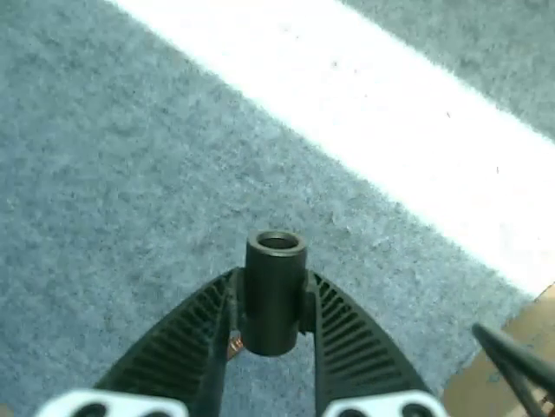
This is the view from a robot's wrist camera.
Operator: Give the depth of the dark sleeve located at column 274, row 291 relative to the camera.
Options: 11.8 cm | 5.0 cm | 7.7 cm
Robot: 11.8 cm
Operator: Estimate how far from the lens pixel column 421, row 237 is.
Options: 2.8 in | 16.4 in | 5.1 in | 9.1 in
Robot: 9.1 in
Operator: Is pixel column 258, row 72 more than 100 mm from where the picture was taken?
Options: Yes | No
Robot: Yes
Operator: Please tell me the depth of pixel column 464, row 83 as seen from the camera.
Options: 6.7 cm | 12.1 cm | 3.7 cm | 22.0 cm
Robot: 22.0 cm
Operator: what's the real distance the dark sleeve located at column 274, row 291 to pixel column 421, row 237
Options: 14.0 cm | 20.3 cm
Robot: 14.0 cm
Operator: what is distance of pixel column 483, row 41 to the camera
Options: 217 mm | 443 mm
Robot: 217 mm
